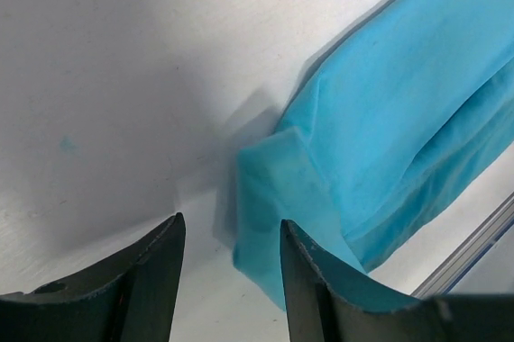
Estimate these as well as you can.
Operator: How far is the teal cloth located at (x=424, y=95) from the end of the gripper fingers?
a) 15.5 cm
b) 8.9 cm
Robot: a
